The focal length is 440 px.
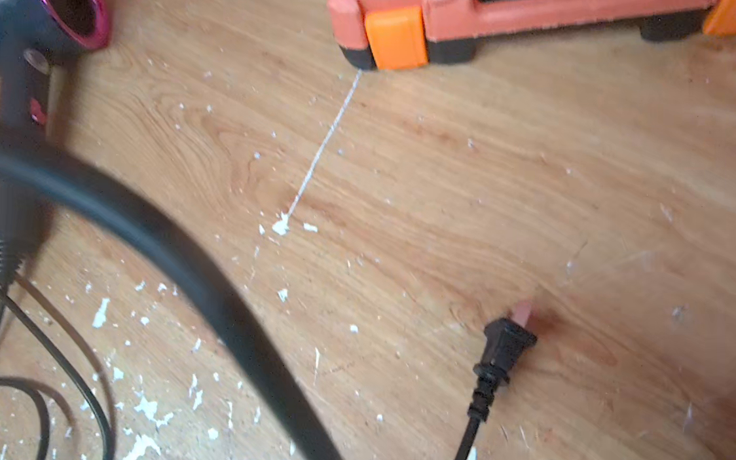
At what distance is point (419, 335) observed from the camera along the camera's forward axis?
240 millimetres

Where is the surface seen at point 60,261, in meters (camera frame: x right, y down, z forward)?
(-0.232, 0.023, 0.325)

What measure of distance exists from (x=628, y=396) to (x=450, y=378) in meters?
0.082

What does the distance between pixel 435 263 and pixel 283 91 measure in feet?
0.561

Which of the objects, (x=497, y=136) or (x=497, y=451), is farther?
(x=497, y=136)

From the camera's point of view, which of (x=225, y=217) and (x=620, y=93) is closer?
(x=620, y=93)

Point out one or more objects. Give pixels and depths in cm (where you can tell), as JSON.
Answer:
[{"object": "plug", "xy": [505, 346], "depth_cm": 20.9}, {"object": "cord", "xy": [162, 235]}]

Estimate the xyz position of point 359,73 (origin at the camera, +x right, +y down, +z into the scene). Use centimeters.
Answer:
(-0.6, -10.3, 31.9)

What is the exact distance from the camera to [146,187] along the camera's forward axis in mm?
331

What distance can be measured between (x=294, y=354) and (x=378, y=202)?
100 mm

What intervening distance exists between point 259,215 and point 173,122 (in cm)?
11.8

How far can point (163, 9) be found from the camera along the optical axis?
40.4 centimetres

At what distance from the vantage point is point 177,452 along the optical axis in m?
0.249

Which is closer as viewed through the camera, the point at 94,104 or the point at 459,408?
the point at 459,408

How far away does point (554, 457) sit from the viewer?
0.204 m

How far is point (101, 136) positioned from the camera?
14.29 inches

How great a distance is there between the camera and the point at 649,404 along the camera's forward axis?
0.668ft

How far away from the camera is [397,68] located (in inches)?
11.89
